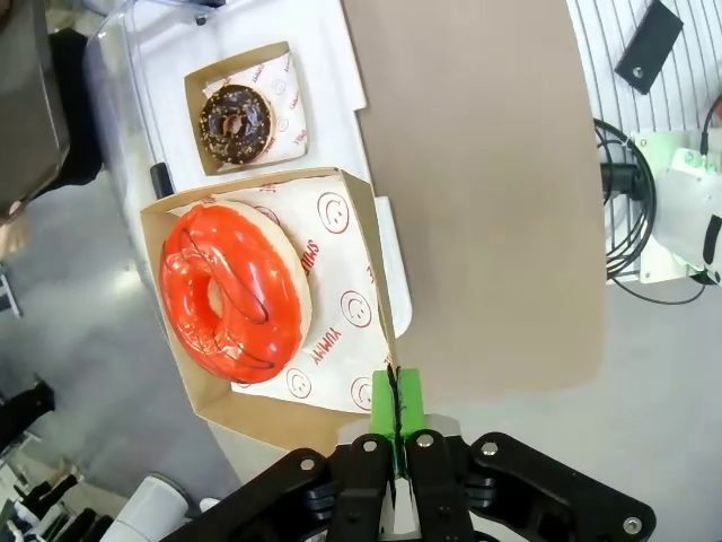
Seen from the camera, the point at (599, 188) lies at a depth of 41 centimetres.
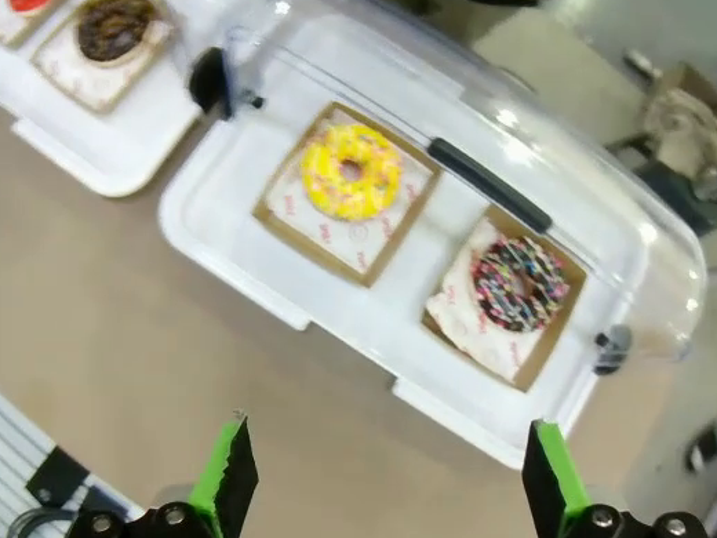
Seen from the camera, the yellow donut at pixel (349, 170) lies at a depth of 48 centimetres.
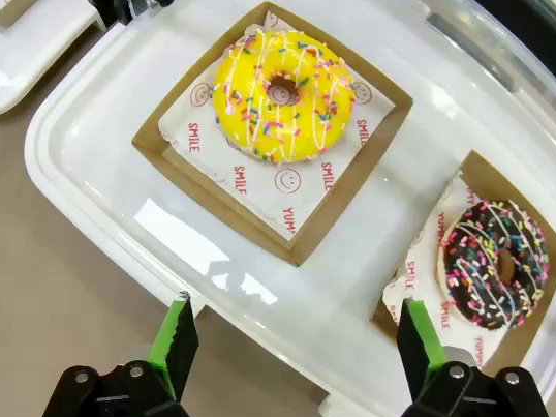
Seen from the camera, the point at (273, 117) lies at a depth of 23 centimetres.
